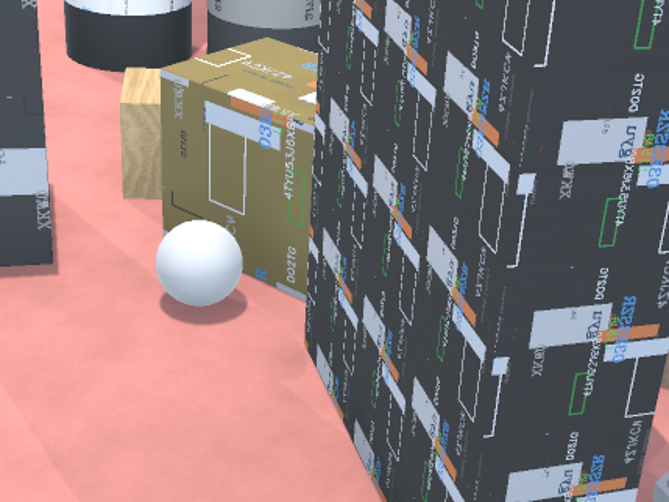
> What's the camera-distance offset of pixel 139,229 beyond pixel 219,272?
about 8.7 centimeters
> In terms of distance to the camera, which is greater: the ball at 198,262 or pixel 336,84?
the ball at 198,262
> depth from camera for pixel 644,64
about 30.9 centimeters
